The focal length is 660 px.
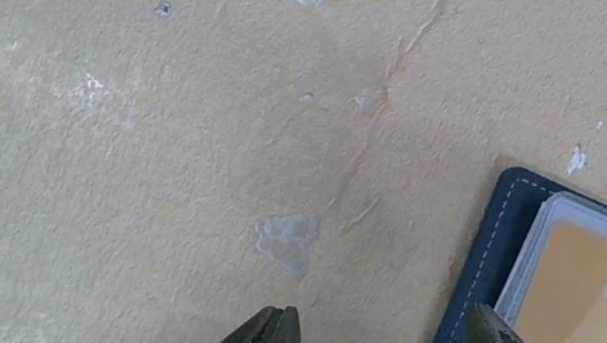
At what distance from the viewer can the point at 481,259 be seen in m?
0.173

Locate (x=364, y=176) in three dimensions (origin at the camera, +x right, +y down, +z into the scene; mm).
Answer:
(17, 1, 177)

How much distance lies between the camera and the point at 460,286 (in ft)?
0.573

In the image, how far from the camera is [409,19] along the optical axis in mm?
177

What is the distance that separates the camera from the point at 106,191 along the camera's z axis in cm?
17.3

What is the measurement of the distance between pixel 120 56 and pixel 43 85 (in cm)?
1.9

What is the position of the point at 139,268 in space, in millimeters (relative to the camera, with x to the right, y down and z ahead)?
(-41, 25, 174)

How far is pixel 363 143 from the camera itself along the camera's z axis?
177 mm

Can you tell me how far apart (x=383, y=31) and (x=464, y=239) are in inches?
2.39

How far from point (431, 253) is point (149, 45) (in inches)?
3.54

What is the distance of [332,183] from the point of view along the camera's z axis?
177 mm

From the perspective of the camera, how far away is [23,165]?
0.563 ft

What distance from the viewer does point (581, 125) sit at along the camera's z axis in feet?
0.594

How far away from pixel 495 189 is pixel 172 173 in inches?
3.32

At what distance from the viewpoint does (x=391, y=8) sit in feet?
0.581

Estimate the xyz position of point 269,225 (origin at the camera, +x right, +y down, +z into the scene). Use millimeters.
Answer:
(-8, 14, 176)

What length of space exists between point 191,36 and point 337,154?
0.047m
